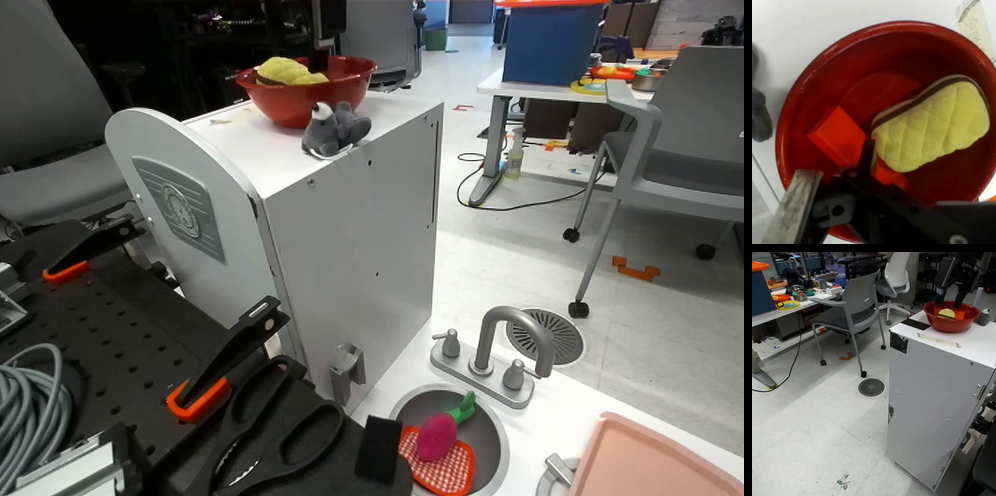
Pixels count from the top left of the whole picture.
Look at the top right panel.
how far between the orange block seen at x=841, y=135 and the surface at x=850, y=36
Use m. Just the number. 0.07
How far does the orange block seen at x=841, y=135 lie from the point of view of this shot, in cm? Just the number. 18
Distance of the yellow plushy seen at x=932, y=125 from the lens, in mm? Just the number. 162
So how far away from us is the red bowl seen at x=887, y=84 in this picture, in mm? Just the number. 205
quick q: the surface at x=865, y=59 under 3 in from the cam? No
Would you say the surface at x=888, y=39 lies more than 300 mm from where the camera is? No
